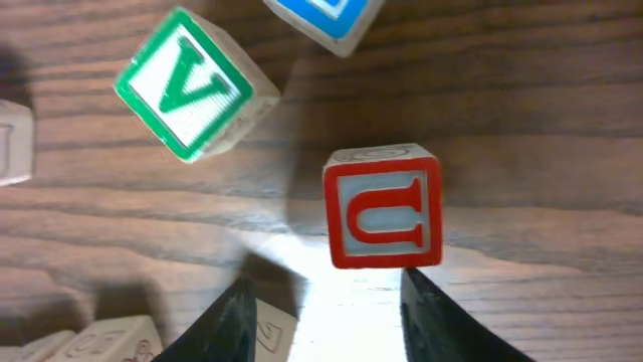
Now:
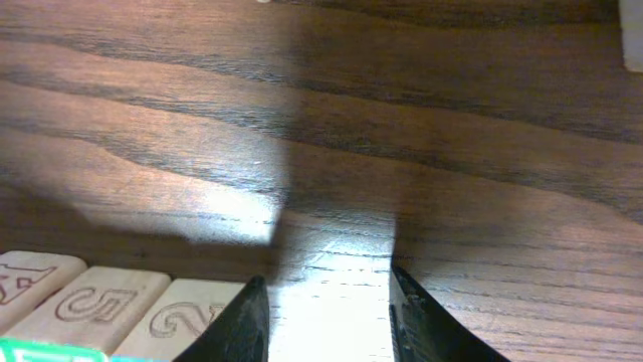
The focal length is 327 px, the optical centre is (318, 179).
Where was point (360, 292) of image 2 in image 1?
[323, 335]
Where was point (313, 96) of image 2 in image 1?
[267, 201]
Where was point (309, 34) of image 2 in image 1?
[258, 164]
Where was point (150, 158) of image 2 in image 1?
[163, 254]
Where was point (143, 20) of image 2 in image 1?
[154, 167]
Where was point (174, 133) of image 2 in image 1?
[178, 235]
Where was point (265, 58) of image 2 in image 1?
[233, 181]
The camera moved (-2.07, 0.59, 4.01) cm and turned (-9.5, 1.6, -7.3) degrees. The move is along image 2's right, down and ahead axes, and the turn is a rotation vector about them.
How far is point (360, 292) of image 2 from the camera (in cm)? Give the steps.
Match in image 1: (323, 335)
Lens distortion: small
Without the rotation = (323, 335) rotated by (9.5, -1.6, 7.3) degrees = (298, 272)
Shift in x = 298 - 360 = -62 px
Pixels from centre = 298 - 318 = -20 px
Depth = (focal length * move right - pixels from centre * move ahead) / shift = (327 * (-2.07) - (-20) * 4.01) / (-62) = (-676.89 - (-80.2)) / (-62) = -596.69 / (-62) = 9.6 cm
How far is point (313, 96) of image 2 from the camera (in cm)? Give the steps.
Match in image 1: (267, 201)
Lens distortion: small
Without the rotation = (267, 201) rotated by (9.5, -1.6, 7.3) degrees = (258, 139)
Shift in x = 258 - 313 = -55 px
Pixels from centre = 258 - 318 = -60 px
Depth = (focal length * move right - pixels from centre * move ahead) / shift = (327 * (-2.07) - (-60) * 4.01) / (-55) = (-676.89 - (-240.6)) / (-55) = -436.29 / (-55) = 7.9 cm
